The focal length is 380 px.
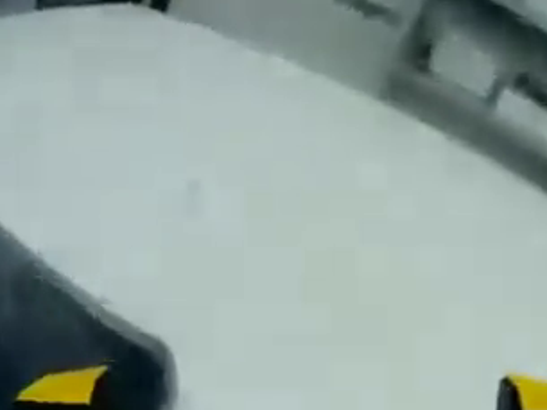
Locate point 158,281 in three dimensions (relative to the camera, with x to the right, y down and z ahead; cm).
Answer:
(-7.4, 4.9, 23.4)

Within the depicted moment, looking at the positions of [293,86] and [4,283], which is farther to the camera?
[293,86]

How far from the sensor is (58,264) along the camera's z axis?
216 millimetres

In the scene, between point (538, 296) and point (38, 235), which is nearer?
point (38, 235)

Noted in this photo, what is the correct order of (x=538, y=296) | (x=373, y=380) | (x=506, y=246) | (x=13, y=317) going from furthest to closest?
(x=506, y=246) > (x=538, y=296) > (x=373, y=380) > (x=13, y=317)

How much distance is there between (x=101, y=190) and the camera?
28.5 centimetres

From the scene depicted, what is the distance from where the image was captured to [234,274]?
26.1cm

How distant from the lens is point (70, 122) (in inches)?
13.81

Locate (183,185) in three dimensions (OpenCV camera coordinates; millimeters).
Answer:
(-78, -17, 325)

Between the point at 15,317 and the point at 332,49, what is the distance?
8.132ft

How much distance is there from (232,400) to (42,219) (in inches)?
7.14

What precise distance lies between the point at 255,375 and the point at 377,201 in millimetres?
263

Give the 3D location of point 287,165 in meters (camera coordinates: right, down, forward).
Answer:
(0.016, -0.043, 0.411)

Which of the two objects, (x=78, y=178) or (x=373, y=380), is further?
(x=78, y=178)

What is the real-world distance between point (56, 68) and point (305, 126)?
1.208ft

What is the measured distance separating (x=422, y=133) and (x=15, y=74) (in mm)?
699

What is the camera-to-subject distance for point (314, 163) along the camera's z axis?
1.424 feet

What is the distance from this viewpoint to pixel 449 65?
178.2 cm

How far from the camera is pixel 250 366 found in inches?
8.07

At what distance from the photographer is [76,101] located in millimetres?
390

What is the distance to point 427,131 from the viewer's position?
0.721 metres

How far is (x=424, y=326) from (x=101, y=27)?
2.529 feet

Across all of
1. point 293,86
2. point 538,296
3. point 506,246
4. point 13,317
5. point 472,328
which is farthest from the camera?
point 293,86
